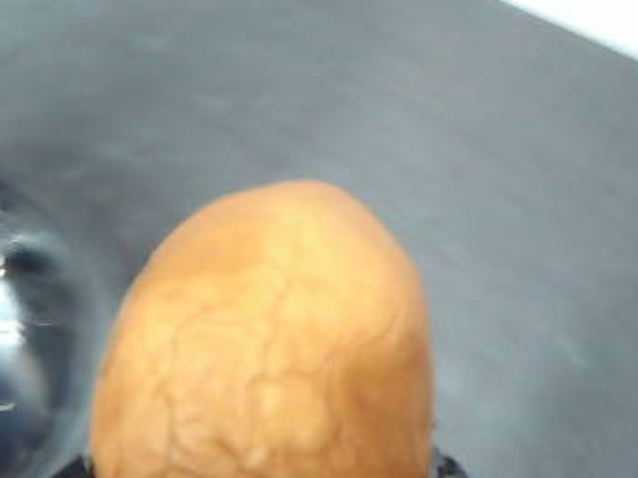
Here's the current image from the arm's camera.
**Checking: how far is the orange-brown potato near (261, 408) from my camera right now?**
0.102 m

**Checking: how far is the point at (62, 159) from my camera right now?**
0.622 m

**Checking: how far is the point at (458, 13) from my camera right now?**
0.725 m

